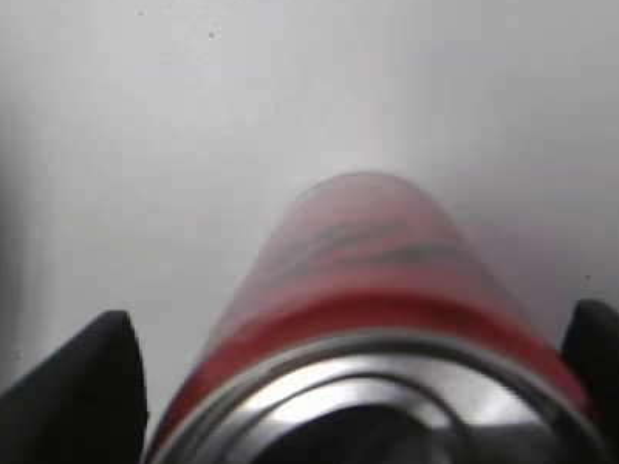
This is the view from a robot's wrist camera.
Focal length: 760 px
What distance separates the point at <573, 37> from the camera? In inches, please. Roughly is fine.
Maybe 7 inches.
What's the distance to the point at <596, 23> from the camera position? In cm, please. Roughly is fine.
About 19 centimeters.
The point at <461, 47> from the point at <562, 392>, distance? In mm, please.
My estimate is 124 millimeters.
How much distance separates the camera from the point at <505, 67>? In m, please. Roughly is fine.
Roughly 0.19 meters from the viewpoint.
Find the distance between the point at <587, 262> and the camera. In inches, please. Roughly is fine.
Roughly 8 inches from the viewpoint.
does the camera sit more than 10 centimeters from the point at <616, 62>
yes
